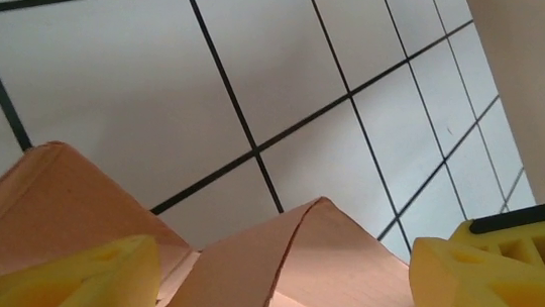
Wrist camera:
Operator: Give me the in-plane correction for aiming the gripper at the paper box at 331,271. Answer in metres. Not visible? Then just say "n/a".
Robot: 0.014 right, 0.021 down
